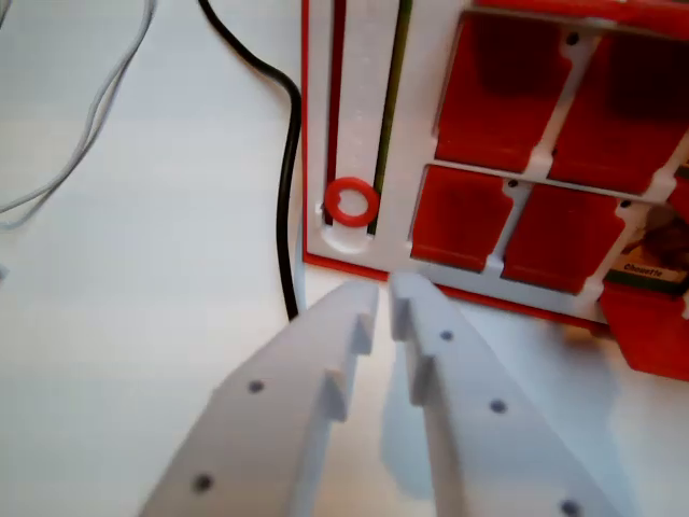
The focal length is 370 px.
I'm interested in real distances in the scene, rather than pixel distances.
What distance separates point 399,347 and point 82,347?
0.469 feet

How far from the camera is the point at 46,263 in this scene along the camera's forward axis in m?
0.178

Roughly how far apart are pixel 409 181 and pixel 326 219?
0.037 metres

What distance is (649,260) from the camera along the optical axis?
0.394 ft

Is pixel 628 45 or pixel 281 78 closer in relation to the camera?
pixel 628 45

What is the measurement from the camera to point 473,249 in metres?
0.127

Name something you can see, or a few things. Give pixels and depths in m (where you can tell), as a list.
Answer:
- red ring [351,201]
- picture card [652,249]: 0.117 m
- black cable [287,161]
- red-framed game board [424,120]: 0.105 m

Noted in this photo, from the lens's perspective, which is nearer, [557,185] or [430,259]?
[557,185]

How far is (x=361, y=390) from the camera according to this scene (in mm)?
149

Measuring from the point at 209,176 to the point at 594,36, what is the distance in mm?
150

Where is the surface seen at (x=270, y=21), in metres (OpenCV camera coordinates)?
(-0.037, -0.108, 0.178)

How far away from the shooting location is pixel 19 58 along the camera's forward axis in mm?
198

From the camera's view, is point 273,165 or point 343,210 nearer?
point 343,210

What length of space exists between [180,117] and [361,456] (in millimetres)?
170

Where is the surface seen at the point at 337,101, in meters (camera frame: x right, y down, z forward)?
(-0.003, -0.043, 0.110)

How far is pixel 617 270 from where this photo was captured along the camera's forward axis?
0.125 meters

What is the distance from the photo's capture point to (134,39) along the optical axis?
18.9 cm

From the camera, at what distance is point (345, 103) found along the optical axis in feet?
0.360
